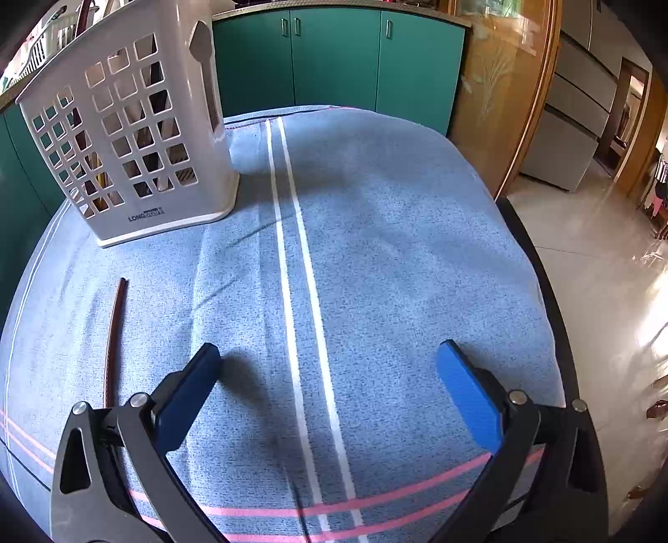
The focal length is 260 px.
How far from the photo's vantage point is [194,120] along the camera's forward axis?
0.355 ft

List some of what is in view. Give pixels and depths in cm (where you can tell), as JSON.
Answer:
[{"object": "white basket", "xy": [129, 125]}, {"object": "chopstick", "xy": [113, 334], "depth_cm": 10.8}, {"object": "blue striped cloth", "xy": [375, 249], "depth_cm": 14.3}]

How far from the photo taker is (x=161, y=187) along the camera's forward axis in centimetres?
13.1

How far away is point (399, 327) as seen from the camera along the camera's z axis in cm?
11.7

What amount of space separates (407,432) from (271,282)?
0.10 meters

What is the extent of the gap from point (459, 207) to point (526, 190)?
1.42 meters

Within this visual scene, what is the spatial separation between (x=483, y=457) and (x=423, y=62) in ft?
4.70

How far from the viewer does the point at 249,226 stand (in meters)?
0.16

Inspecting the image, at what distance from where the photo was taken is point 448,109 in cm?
108.5

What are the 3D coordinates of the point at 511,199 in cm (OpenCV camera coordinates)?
(90.6, -36.1, 101.9)

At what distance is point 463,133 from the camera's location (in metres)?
1.03

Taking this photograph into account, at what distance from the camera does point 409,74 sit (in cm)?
95.9

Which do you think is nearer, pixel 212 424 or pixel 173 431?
pixel 173 431

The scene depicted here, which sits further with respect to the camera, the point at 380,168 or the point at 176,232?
the point at 380,168

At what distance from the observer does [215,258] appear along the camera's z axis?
142mm

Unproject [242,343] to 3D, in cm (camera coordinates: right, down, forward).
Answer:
(-4.2, 3.4, 11.3)

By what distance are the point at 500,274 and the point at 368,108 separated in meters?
1.33

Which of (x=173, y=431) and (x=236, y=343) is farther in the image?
(x=236, y=343)
